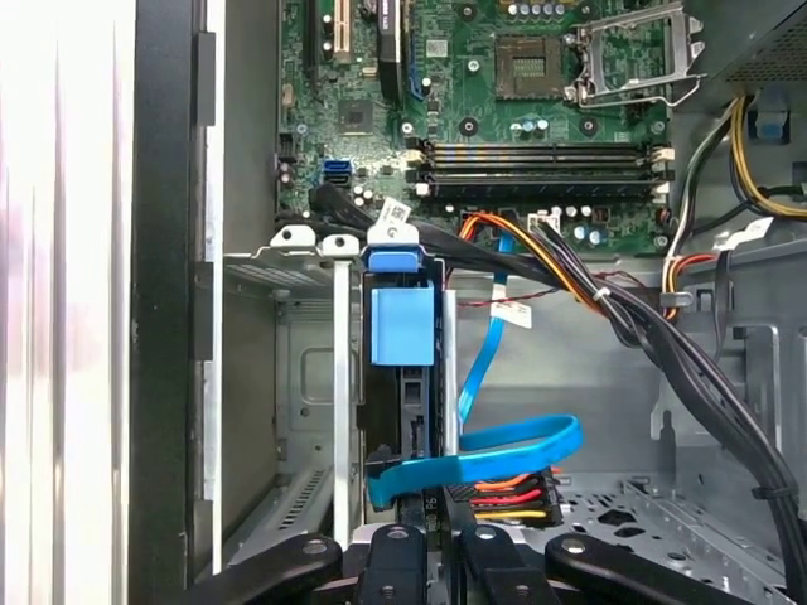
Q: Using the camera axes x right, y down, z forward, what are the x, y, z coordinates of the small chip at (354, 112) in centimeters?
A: [-2.9, -12.4, 31.5]
